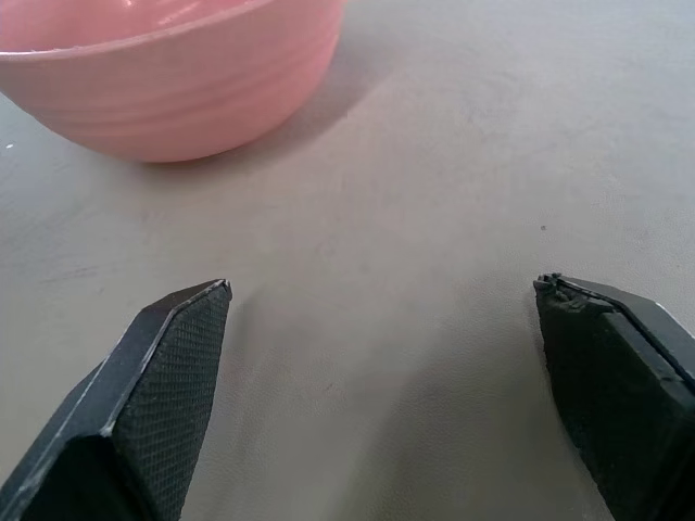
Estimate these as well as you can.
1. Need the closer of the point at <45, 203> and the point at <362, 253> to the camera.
the point at <362, 253>
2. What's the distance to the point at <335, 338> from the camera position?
0.106m
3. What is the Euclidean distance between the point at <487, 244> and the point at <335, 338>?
0.049m
